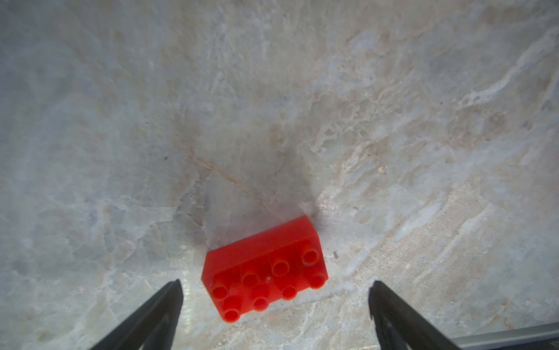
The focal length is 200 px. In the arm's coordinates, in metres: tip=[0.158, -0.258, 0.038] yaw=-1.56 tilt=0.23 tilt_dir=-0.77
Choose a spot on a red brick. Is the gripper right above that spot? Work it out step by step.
Red brick: pixel (265, 266)
Spot straight below the gripper: (270, 276)
Gap right in the image: about -0.002 m
Gap up in the image: about 0.006 m
Image right, in the arm's axes = (cos(yaw), sin(yaw)) = (cos(-1.56), sin(-1.56)) = (0.011, -1.000)
Image up, in the arm's axes = (-sin(yaw), cos(yaw)) = (1.000, 0.011)
Move = gap right * image right + gap up * image up = -0.002 * (0.011, -1.000) + 0.006 * (1.000, 0.011) = (0.006, 0.002) m
Target = tip + move = (0.158, -0.258) + (0.006, 0.002) = (0.164, -0.256) m
Distance to move = sqrt(0.006^2 + 0.002^2) = 0.006 m
Lined up (within 0.02 m)? 0.006 < 0.02, so yes
